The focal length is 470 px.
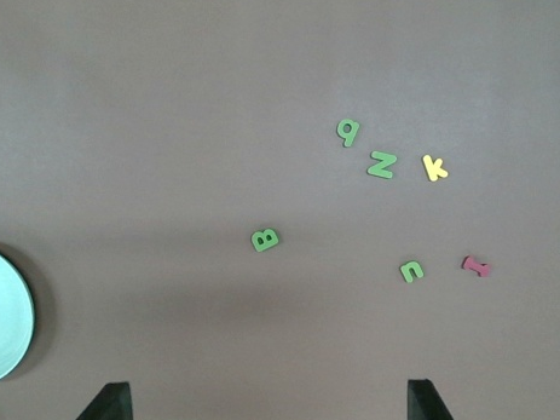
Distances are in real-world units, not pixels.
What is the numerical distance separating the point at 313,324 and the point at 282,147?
23.5 centimetres

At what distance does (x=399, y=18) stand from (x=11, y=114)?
51.6cm

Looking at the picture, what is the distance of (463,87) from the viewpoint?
56.9cm

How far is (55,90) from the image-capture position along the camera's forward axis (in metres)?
0.623

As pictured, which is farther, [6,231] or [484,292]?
[6,231]

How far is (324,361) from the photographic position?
2.015 feet

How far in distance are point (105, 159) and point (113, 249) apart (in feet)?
0.394

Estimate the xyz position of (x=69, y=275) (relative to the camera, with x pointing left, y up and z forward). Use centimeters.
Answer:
(28.3, -8.8, 64.0)

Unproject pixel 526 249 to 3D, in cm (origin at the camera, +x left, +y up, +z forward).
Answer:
(-31.3, -5.1, 57.6)

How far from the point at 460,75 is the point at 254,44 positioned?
10.17 inches

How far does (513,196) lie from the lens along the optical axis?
57.3 centimetres

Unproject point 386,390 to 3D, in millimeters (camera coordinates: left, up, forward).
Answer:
(-141, -239, 609)

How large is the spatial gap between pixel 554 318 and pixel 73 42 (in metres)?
0.714

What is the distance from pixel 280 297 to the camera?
61.4 cm

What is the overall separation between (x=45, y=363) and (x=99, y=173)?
10.87 inches

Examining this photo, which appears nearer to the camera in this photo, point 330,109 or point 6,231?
point 330,109

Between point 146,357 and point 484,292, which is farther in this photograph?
point 146,357

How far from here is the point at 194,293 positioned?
625mm

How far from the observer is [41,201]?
2.088 ft

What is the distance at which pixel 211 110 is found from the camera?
0.604 m

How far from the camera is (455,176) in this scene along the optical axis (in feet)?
1.898
